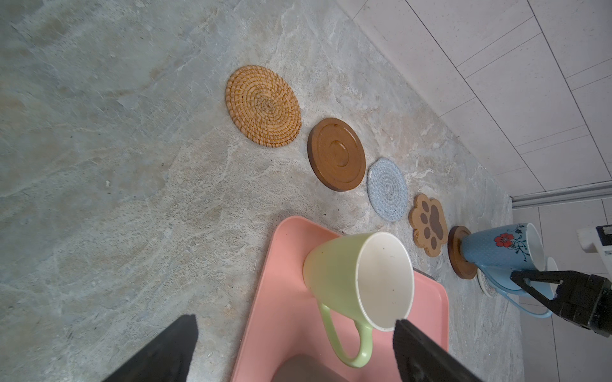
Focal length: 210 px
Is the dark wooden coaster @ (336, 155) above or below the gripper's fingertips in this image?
above
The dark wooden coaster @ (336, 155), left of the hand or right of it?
right
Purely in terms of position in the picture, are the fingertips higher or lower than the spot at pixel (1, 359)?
higher
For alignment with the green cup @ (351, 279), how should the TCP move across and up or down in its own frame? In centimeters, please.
5.0 right and 5.0 down
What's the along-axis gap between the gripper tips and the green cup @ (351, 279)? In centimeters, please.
7.5
